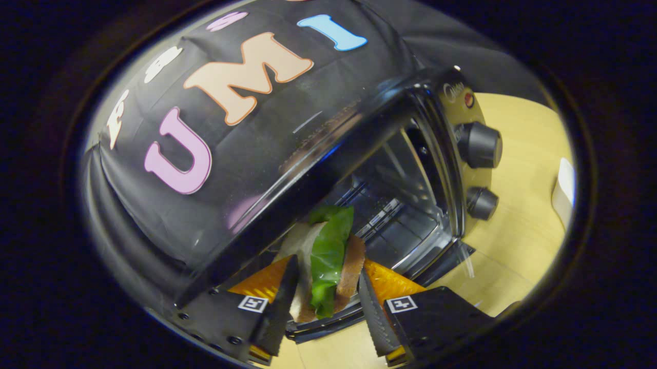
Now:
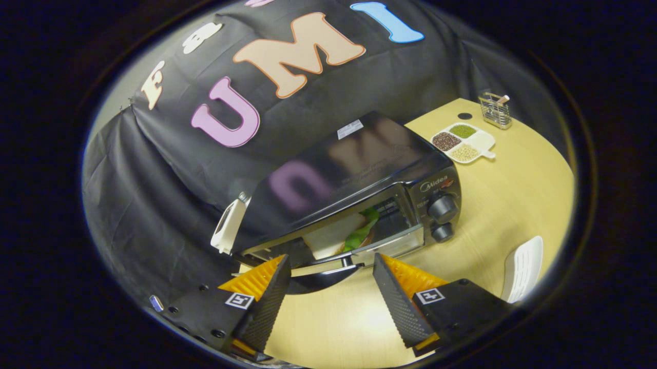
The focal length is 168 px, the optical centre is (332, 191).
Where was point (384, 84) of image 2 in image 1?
[337, 96]
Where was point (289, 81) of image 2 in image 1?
[238, 104]
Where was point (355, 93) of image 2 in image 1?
[309, 109]
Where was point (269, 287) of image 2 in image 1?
on the gripper
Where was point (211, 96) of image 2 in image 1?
[161, 132]
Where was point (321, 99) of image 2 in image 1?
[274, 122]
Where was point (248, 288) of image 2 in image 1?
on the gripper
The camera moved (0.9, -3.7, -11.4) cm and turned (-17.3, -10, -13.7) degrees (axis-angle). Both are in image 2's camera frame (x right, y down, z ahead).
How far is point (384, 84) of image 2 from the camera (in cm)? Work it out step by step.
In image 1: (337, 96)
Lens distortion: too large to triangulate
Depth ≈ 43.8 cm
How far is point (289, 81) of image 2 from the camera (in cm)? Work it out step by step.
In image 1: (238, 104)
Lens distortion: too large to triangulate
Depth ≈ 42.0 cm
